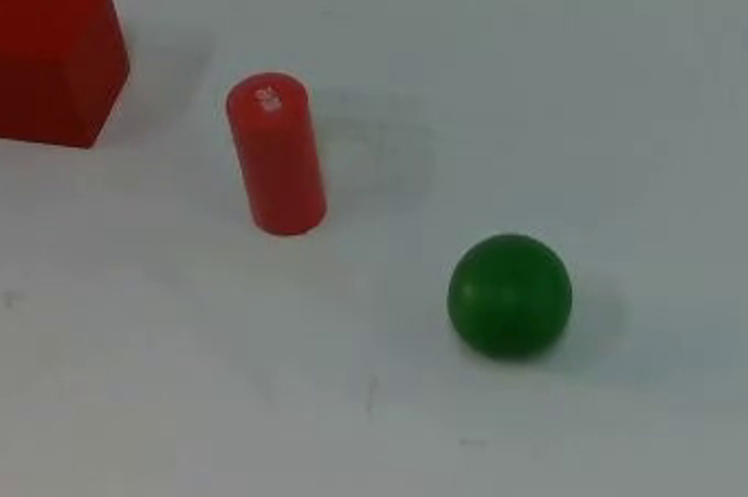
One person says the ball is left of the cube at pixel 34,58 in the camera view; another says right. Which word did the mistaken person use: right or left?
Left.
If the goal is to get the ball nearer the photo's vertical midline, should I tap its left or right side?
Right.
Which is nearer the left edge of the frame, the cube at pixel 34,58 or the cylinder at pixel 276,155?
The cube.
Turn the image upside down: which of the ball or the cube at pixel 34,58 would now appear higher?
The ball.
